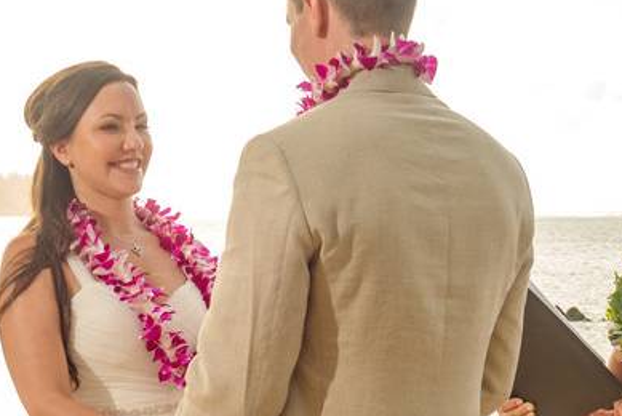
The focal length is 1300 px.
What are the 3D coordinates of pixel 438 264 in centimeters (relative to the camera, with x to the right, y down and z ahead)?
(22, 10, 220)

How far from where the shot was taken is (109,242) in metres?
3.75

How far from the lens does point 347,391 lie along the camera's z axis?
7.12ft

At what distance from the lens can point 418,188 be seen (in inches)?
85.8

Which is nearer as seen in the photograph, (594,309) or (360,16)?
(360,16)

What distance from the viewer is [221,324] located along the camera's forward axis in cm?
216

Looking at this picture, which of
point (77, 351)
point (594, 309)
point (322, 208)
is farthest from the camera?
point (594, 309)

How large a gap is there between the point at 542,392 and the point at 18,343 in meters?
1.40

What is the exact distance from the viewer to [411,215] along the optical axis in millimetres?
2161

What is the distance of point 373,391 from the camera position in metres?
2.17

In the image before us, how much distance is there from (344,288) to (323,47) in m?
0.47

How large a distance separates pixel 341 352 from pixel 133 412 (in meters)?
1.48

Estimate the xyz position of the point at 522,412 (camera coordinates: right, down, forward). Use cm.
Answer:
(58, 56, 354)

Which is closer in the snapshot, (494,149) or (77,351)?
(494,149)

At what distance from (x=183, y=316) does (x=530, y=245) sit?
145 cm

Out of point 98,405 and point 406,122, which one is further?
point 98,405

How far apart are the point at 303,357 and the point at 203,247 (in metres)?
1.90

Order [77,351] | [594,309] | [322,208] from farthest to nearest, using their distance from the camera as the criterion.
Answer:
[594,309] > [77,351] > [322,208]

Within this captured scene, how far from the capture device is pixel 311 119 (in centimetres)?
222

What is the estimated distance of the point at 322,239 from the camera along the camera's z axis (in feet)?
6.99

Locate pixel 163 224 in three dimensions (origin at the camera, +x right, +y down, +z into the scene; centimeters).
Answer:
(-46, 5, 403)

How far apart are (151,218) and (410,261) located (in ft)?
6.55

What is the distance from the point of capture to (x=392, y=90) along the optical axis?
2.30 meters
